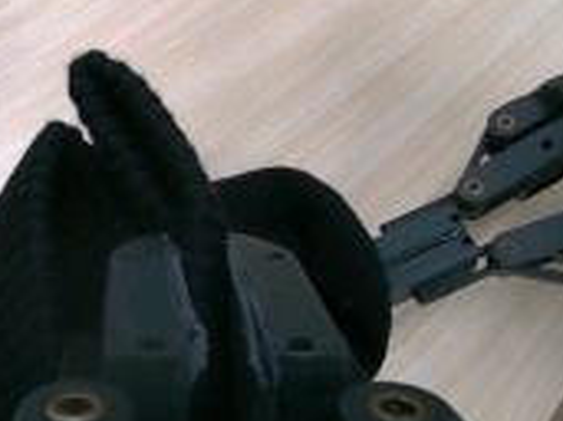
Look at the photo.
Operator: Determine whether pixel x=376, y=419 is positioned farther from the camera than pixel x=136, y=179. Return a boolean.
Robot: false
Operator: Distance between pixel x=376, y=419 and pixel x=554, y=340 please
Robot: Around 9.6 inches, point to point.
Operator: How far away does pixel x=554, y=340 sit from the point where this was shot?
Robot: Looks like 11.7 inches.
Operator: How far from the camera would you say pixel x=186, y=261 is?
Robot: 4.0 inches.
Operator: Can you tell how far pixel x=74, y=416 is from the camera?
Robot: Looks like 2.6 inches.
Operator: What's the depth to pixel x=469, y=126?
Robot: Pixel x=469, y=126 sits about 12.7 inches away.
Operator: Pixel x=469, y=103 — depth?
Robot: 13.0 inches from the camera.
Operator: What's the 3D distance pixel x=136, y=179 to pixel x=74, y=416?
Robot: Close to 2.1 inches.
